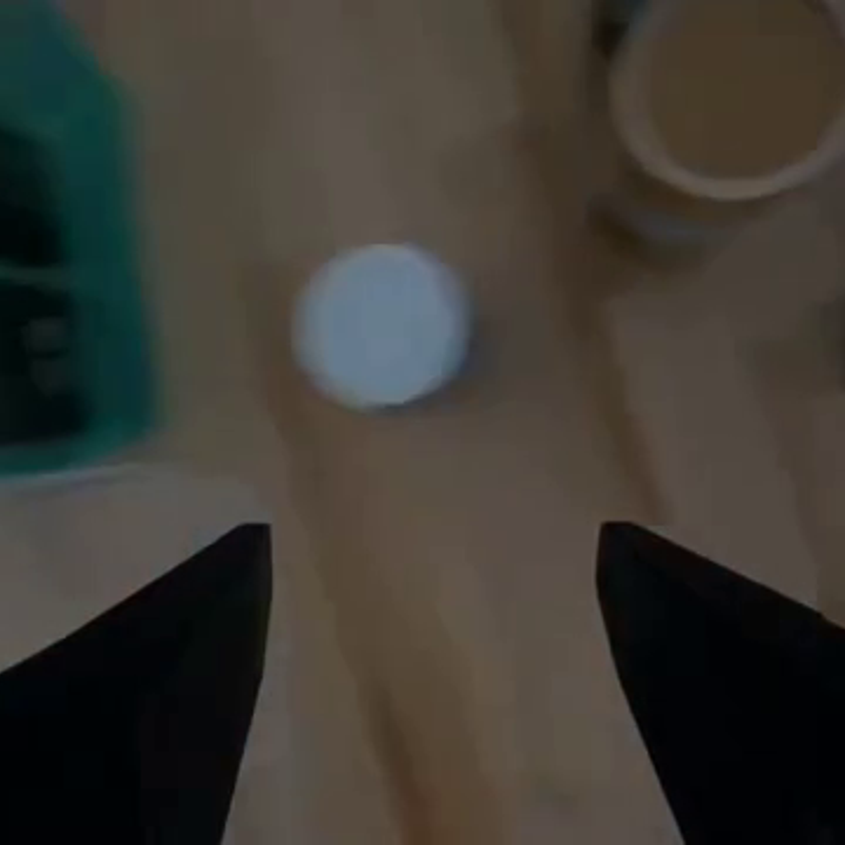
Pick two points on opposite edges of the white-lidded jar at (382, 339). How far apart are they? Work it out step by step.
True span ≈ 4.5 cm
Edge pixels: (382, 245), (382, 407)
Apparent span = 407 − 245 = 162 px
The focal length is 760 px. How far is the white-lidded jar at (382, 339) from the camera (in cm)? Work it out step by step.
Depth = focal length × true span ÷ apparent span = 760 × 4.5 ÷ 162 = 21.1 cm
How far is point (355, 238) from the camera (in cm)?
32.2
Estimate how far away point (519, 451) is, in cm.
31.3
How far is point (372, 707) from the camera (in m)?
0.33
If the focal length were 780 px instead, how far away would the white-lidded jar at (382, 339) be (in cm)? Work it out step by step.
Depth = focal length × true span ÷ apparent span = 780 × 4.5 ÷ 162 = 21.7 cm
